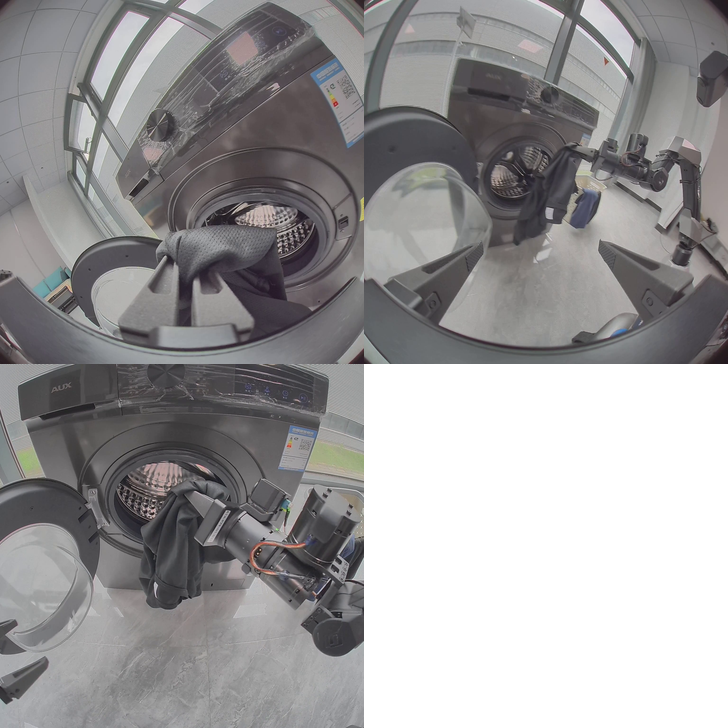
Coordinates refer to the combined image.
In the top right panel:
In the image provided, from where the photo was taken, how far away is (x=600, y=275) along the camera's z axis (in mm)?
648

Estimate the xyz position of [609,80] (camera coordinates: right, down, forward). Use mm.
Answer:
(898, -1391, 1290)

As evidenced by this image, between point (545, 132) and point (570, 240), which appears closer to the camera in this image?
point (545, 132)

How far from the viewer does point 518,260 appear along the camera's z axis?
0.623 metres

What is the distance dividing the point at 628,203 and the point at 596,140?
3.845 feet

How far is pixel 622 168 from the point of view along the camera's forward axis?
0.948 feet

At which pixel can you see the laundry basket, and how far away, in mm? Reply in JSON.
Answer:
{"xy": [588, 182], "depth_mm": 1229}

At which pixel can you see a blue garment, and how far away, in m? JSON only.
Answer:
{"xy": [585, 209], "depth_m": 0.863}

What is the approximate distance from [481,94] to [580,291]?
3.177 ft

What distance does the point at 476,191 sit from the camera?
0.357m

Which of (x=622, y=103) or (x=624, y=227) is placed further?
(x=622, y=103)

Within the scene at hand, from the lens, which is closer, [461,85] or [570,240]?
[461,85]

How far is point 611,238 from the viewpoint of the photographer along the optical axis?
0.999 metres

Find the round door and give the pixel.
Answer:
(391, 155)

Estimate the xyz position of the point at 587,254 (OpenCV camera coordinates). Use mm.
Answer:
(299, 518, 790)

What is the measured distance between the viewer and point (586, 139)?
0.553m

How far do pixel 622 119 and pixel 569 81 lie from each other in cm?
113.4

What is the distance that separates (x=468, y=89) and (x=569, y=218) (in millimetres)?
1013

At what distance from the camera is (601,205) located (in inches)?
59.88

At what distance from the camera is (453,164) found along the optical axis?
216 mm
